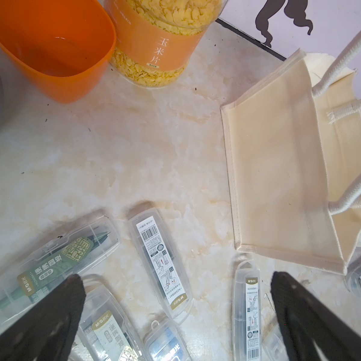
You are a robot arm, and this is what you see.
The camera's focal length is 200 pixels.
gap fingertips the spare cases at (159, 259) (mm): 170
